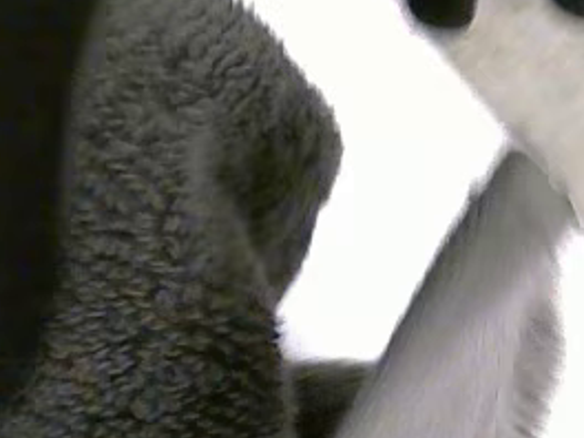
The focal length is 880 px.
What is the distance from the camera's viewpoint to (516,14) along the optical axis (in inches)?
24.18

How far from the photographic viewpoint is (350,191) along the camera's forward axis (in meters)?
0.435

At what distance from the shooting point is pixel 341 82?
499 mm

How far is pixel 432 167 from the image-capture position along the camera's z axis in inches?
20.31

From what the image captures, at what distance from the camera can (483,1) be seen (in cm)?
62.4
